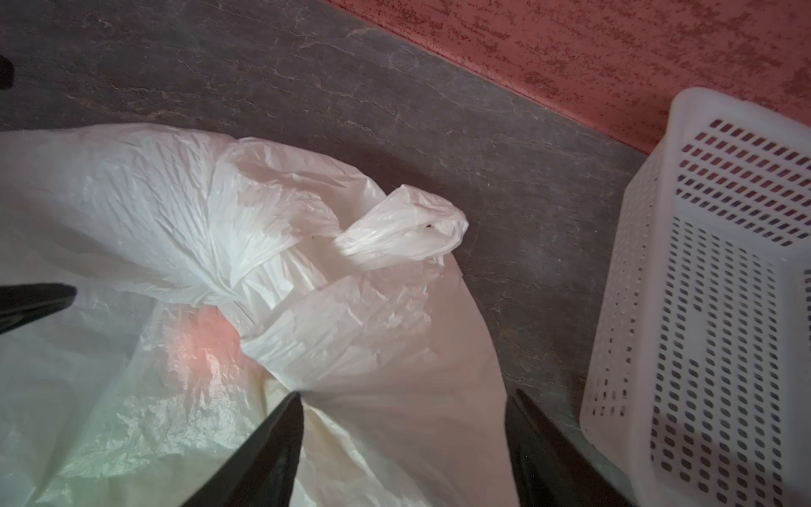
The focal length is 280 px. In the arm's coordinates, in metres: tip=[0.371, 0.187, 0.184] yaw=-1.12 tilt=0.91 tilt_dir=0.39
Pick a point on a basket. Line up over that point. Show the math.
Basket: pixel (697, 407)
Where the gripper would land: (385, 399)
Offset right in the image ≈ 0.291 m
Offset up in the image ≈ -0.003 m
Image right, in the arm's axes = (cos(yaw), sin(yaw)) = (cos(-1.12), sin(-1.12)) = (0.436, -0.900)
Image up, in the arm's axes = (-sin(yaw), cos(yaw)) = (0.900, 0.436)
Move = offset right × image right + offset up × image up = 0.291 × (0.436, -0.900) + (-0.003) × (0.900, 0.436) = (0.124, -0.263) m
New position = tip + move = (0.371, 0.187) + (0.124, -0.263) = (0.495, -0.076) m
Length of the move = √(0.124² + (-0.263)²) = 0.291 m
Lined up before the move (within 0.02 m)? 0.291 ≥ 0.02, so no
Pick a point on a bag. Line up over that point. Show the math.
Bag: pixel (122, 416)
Where the gripper would land: (385, 399)
Offset right in the image ≈ -0.161 m
Offset up in the image ≈ -0.010 m
Image right, in the arm's axes = (cos(yaw), sin(yaw)) = (cos(-1.12), sin(-1.12)) = (0.436, -0.900)
Image up, in the arm's axes = (-sin(yaw), cos(yaw)) = (0.900, 0.436)
Move = offset right × image right + offset up × image up = -0.161 × (0.436, -0.900) + (-0.010) × (0.900, 0.436) = (-0.079, 0.141) m
New position = tip + move = (0.371, 0.187) + (-0.079, 0.141) = (0.292, 0.328) m
Length of the move = √((-0.079)² + 0.141²) = 0.162 m
Lined up before the move (within 0.02 m)? 0.162 ≥ 0.02, so no
